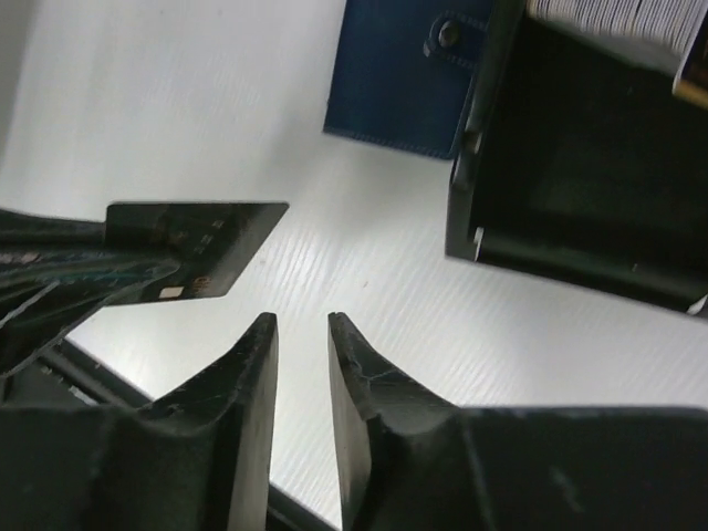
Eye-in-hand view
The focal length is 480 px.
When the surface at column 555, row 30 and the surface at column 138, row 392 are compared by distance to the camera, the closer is the surface at column 555, row 30.
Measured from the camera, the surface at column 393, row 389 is 8.7 centimetres away.
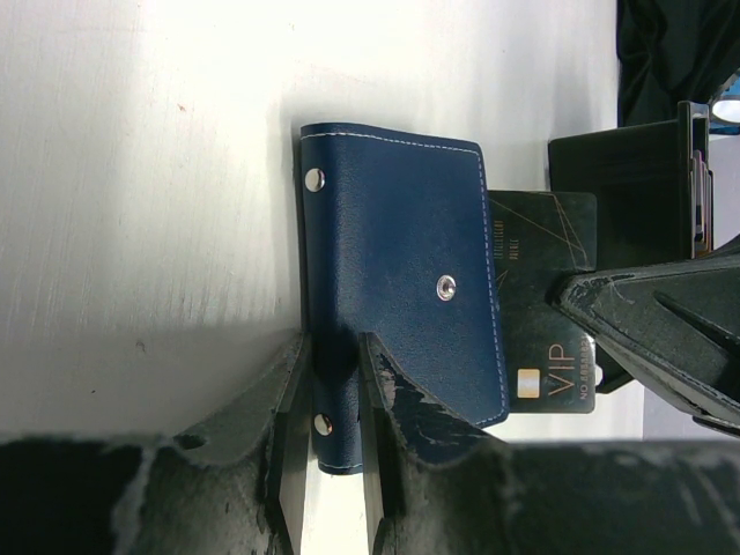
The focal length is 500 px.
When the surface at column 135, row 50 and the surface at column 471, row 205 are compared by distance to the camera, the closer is the surface at column 135, row 50.
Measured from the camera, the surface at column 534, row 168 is 31.5 centimetres away.
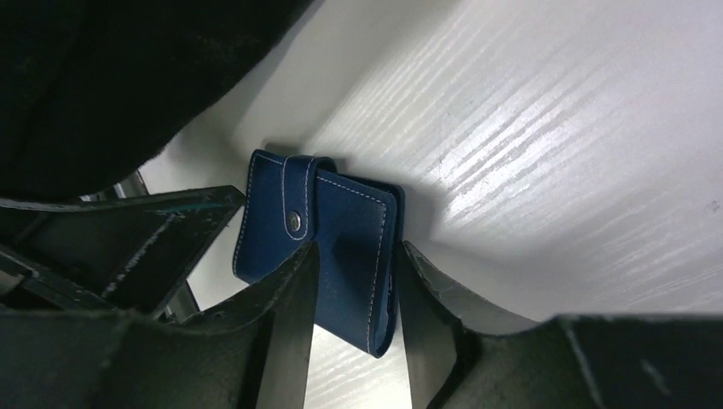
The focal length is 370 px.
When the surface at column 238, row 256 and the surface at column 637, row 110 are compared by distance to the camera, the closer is the surface at column 637, row 110.
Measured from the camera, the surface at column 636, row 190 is 10.9 centimetres away.
